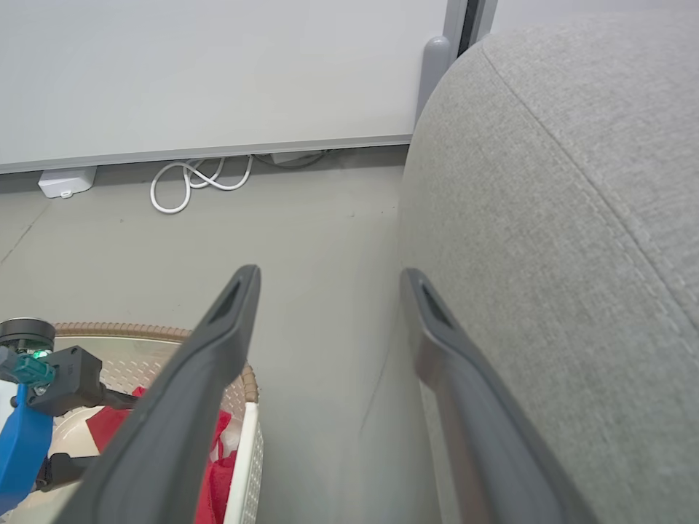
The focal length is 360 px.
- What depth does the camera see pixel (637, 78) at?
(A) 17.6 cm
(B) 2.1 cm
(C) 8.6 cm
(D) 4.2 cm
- A
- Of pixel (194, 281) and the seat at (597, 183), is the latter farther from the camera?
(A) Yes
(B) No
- B
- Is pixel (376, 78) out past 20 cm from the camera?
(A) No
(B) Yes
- B
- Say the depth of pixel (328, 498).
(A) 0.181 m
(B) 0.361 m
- B
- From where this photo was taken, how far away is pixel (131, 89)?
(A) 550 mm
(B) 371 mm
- A
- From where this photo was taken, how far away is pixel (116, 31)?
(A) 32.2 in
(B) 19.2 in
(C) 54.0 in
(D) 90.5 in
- B
